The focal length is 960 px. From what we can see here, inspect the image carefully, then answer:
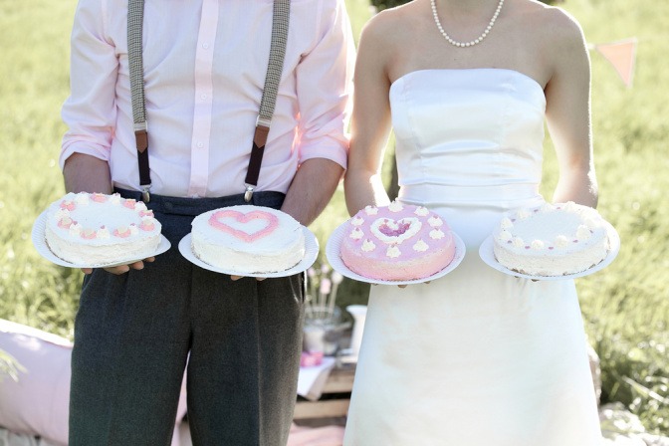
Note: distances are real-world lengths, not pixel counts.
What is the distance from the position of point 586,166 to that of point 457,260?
0.53 meters

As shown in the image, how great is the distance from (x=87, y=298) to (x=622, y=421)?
232 centimetres

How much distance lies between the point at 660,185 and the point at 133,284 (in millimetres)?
5062

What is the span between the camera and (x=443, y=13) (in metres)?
2.54

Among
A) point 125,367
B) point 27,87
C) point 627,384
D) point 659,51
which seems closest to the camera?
point 125,367

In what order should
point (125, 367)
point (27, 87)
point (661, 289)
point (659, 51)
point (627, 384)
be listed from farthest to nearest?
point (659, 51), point (27, 87), point (661, 289), point (627, 384), point (125, 367)

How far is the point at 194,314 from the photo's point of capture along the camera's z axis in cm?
231

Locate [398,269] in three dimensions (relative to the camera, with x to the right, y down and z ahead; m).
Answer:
(0.15, 0.11, 2.20)

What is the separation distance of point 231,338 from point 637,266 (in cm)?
332

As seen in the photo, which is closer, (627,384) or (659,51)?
(627,384)

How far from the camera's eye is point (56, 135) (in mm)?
6434

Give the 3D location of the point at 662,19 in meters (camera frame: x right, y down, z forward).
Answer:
(3.54, -2.20, 10.31)

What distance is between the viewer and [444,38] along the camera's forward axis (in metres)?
2.50

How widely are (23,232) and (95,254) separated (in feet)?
9.42

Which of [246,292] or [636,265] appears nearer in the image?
[246,292]

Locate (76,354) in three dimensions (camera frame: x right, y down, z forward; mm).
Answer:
(-635, 324, 2350)

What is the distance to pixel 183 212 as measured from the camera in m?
2.37

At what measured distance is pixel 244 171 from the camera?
2379 mm

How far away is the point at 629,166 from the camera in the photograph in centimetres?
693

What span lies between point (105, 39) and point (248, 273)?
2.42 ft

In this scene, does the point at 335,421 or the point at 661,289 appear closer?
the point at 335,421

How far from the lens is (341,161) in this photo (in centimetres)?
252

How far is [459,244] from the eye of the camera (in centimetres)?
229
